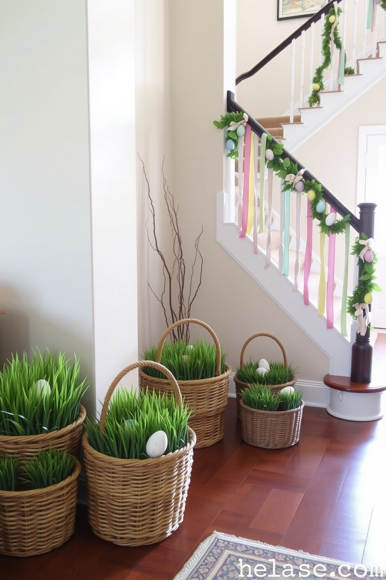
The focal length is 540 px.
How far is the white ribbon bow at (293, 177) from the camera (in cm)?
320.5
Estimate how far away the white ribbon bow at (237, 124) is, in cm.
333.0
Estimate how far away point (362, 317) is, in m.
3.027
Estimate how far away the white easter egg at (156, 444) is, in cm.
175.8
